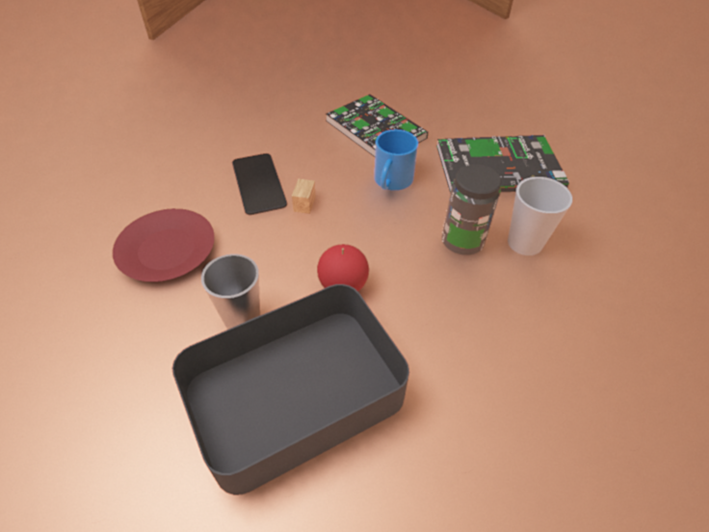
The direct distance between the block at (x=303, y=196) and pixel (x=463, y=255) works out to 28.3 cm.
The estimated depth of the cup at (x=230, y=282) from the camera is 70.2 cm.
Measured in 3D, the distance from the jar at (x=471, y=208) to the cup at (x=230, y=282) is 36.1 cm.
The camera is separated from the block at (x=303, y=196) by 84.7 cm.
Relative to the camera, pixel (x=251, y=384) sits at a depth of 65.7 cm.
